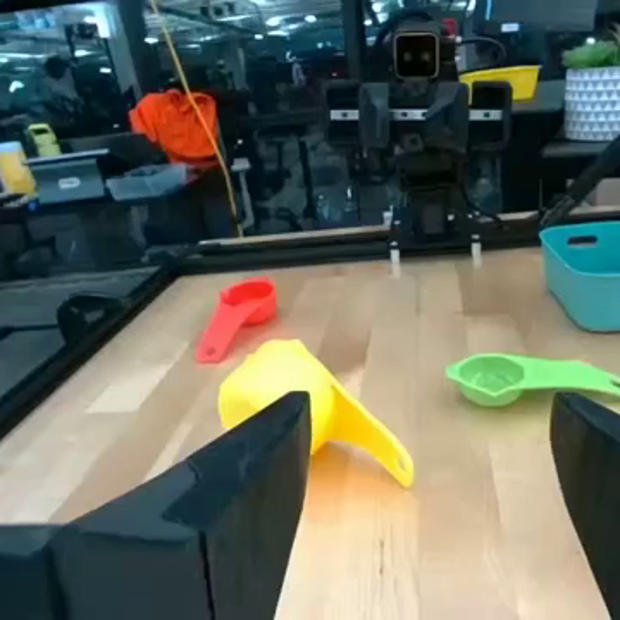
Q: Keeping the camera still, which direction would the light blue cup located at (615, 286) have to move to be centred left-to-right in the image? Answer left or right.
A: Left
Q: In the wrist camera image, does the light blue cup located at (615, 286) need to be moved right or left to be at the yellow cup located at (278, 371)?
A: Left
